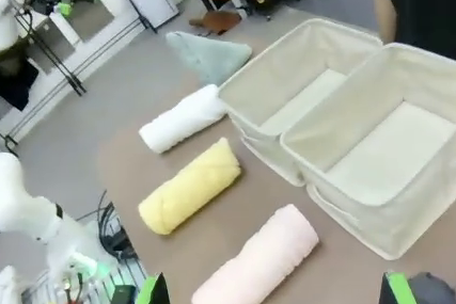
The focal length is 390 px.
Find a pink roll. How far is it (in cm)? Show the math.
Pixel: (242, 282)
Edge pixels: (239, 253), (274, 288)
Span in pixels = sqrt((274 - 239)^2 + (288 - 253)^2) = 49 px
Physical span ≈ 7.5 cm
Depth = focal length * physical span / span in pixels = 390 * 7.5 / 49 = 59.7 cm
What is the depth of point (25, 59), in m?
3.471
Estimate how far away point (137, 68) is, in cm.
350.1
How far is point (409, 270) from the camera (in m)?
0.529
